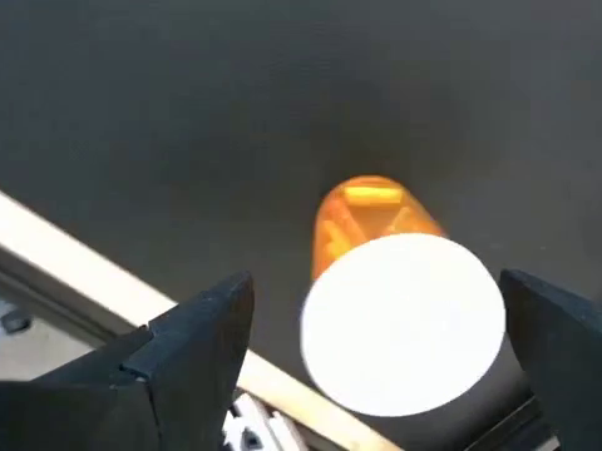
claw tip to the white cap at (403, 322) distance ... 1.2 cm
